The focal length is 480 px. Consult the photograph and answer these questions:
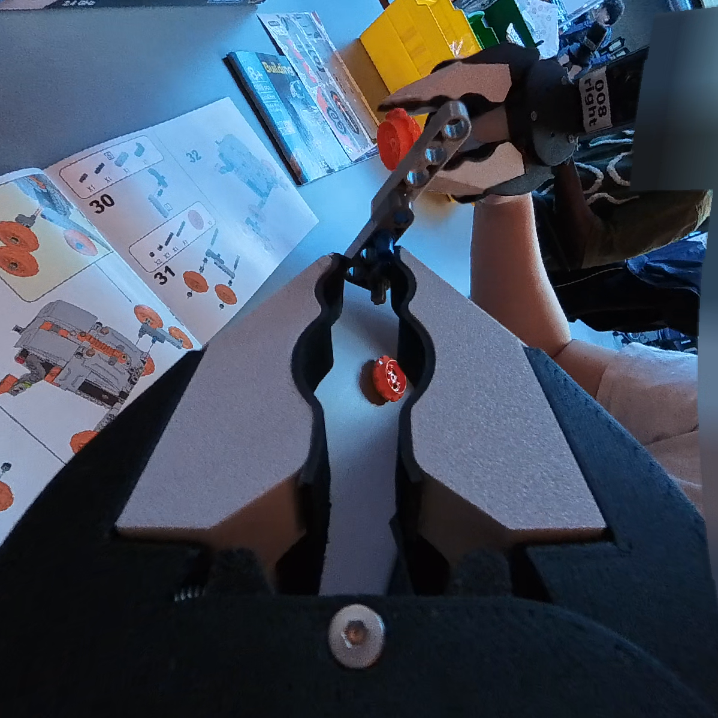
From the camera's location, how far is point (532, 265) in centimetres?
48.1

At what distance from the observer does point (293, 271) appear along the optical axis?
37.8 cm

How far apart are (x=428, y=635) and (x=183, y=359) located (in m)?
0.065

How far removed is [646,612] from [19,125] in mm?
314

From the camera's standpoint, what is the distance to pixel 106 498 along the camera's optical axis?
0.072 metres

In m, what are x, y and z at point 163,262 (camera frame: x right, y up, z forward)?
(-0.113, 0.059, 0.279)

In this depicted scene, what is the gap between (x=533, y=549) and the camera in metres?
0.065

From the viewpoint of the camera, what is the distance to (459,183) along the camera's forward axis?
29.3 cm

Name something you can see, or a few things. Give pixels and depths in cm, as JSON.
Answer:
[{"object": "open white paper instruction booklet", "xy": [0, 322], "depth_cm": 20.7}, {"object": "thin grey perforated beam", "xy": [418, 172], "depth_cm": 12.0}]

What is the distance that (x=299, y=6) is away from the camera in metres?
0.508

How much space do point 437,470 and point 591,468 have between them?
0.075 ft

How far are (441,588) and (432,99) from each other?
33.5 centimetres

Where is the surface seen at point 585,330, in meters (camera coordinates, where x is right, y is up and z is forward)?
(1.272, 0.179, 2.647)

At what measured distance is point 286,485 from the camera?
0.239ft

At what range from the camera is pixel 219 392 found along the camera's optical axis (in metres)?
0.088
